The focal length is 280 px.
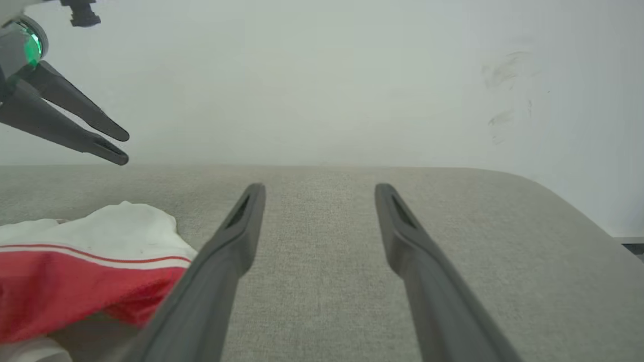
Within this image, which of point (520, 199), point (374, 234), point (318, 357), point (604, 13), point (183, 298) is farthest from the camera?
point (604, 13)

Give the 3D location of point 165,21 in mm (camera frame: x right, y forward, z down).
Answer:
(-282, 474, -288)

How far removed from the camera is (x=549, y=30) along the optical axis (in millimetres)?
475

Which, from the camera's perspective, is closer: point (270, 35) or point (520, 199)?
point (520, 199)

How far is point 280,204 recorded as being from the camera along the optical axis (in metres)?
0.302

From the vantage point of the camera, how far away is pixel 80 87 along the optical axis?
1.742 ft

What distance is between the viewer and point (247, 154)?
604 millimetres

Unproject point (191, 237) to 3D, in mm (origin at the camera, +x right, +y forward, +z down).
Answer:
(-121, 252, 52)

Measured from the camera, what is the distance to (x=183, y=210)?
0.951 feet

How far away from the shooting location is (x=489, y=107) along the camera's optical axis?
54.6cm

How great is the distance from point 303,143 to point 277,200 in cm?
29.8

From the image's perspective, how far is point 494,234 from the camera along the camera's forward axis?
0.908 ft

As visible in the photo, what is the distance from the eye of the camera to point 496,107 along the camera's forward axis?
0.546m

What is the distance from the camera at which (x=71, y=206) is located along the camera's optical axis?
0.292m

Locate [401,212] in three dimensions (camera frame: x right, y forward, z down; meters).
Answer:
(0.027, 0.092, 0.010)

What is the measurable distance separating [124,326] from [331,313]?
14.0 cm

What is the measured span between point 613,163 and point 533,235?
1.880 feet

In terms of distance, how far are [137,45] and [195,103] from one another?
14.3 cm

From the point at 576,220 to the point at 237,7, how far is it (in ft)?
1.910

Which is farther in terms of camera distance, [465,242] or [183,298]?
[465,242]

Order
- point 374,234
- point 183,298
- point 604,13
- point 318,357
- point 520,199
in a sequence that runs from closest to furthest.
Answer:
point 183,298 < point 318,357 < point 374,234 < point 520,199 < point 604,13

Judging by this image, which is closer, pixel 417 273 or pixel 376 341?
pixel 417 273

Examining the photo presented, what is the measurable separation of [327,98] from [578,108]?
513 mm
